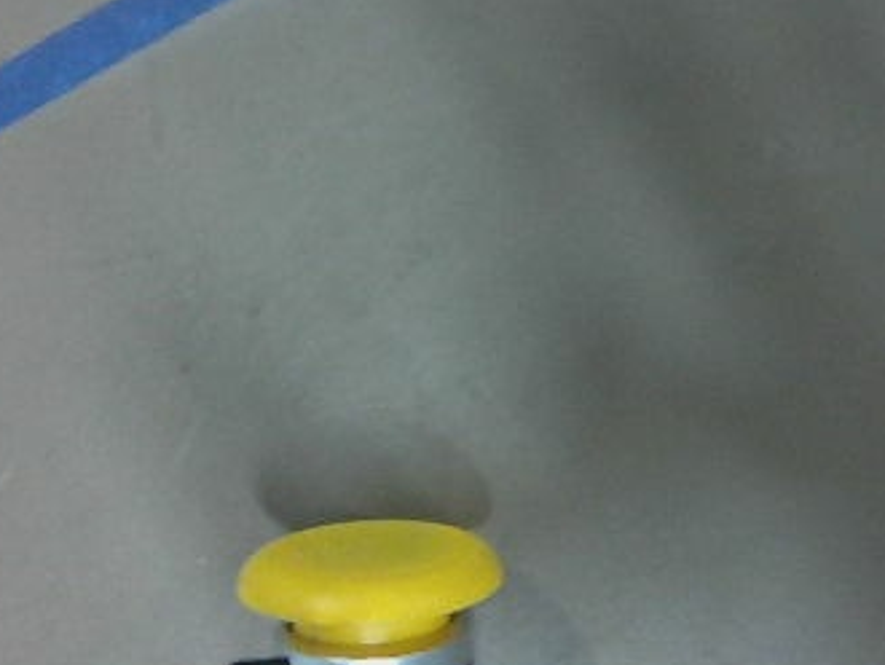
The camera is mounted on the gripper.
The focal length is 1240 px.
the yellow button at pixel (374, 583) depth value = 6.7 inches.
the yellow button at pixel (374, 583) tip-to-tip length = 1.5 inches.
